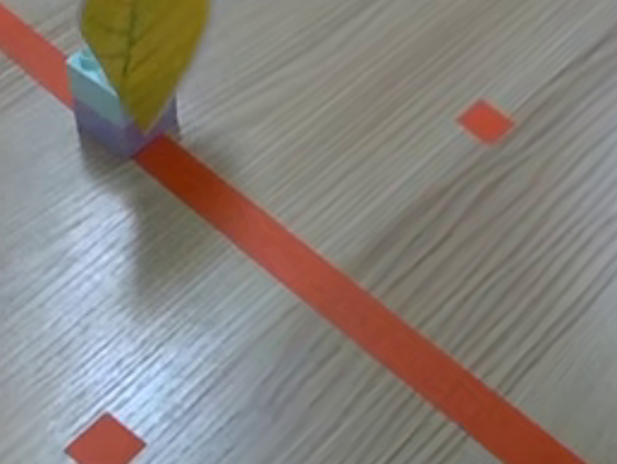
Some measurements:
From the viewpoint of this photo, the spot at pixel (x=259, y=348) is 35 cm away.
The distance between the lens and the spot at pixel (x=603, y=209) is 40 cm.
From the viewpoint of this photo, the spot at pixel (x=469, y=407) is 34 cm away.
